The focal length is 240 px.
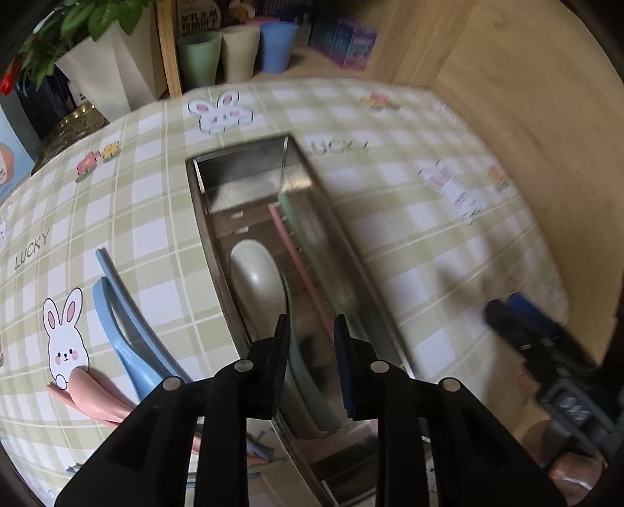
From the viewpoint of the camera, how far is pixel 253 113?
0.26 meters

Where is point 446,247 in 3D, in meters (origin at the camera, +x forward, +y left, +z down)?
(0.226, -0.145, -0.012)

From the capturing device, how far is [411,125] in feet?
1.03

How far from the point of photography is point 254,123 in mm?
252

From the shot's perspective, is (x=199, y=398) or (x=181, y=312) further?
(x=181, y=312)

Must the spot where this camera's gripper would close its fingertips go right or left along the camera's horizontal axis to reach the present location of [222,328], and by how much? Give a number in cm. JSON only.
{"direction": "left", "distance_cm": 6.4}

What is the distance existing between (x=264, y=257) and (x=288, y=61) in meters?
0.43

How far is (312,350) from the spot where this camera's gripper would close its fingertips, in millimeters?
48

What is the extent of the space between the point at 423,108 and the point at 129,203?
0.49m

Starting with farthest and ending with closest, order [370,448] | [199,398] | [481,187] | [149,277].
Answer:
[481,187] → [149,277] → [370,448] → [199,398]

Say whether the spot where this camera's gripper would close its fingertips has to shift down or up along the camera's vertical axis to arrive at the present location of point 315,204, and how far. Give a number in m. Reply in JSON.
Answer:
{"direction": "up", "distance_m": 0.078}

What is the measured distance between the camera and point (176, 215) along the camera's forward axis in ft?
0.62

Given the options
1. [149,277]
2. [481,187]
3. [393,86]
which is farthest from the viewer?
[393,86]

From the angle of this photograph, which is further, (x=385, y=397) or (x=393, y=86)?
(x=393, y=86)

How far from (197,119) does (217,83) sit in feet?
0.48

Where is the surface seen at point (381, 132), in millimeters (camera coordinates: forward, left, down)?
(286, -97, -173)

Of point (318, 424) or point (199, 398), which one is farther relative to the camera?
point (318, 424)

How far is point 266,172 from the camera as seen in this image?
0.22 m

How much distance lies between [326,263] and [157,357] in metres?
0.15

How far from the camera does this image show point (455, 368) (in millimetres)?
175

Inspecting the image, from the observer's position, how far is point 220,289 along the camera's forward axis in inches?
5.25

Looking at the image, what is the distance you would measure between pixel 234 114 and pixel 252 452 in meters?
0.35

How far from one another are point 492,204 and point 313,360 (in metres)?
0.34

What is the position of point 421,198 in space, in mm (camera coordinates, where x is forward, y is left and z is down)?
(247, -127, -69)

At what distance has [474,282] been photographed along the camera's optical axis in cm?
21.7

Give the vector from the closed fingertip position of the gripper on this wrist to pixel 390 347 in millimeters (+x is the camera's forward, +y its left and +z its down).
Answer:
(15, -54, 24)

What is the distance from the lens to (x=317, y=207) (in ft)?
0.60
